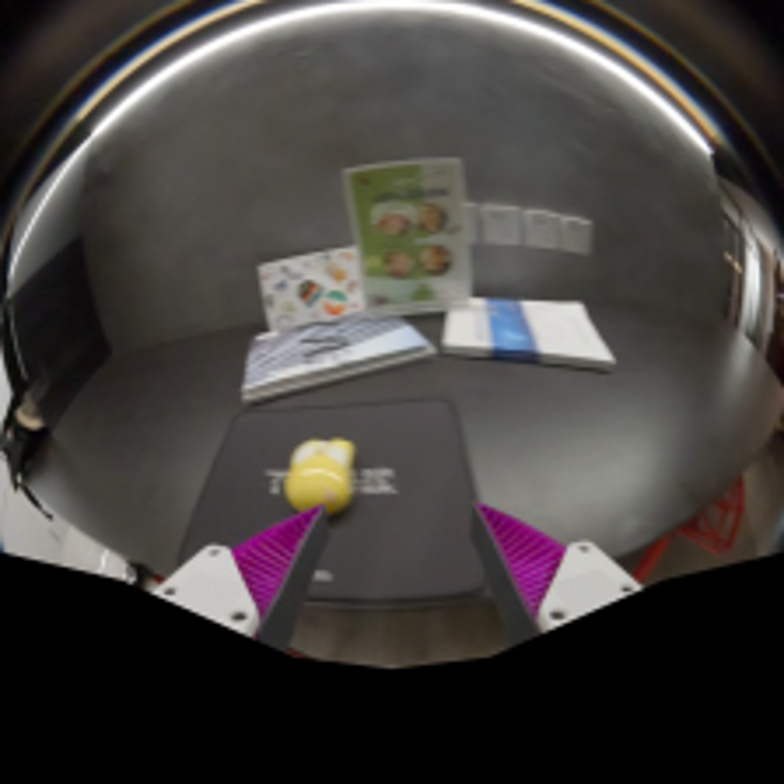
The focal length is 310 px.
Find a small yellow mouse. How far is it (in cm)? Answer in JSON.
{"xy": [323, 470], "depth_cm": 25.8}
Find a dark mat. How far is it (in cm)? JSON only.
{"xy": [369, 463], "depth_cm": 31.6}
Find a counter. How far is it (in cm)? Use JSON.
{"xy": [141, 386], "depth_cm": 49.0}
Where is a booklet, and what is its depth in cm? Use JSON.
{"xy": [337, 355], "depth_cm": 48.6}
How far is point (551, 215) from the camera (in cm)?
54.0
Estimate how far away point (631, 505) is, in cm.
23.0
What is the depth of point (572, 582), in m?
0.068
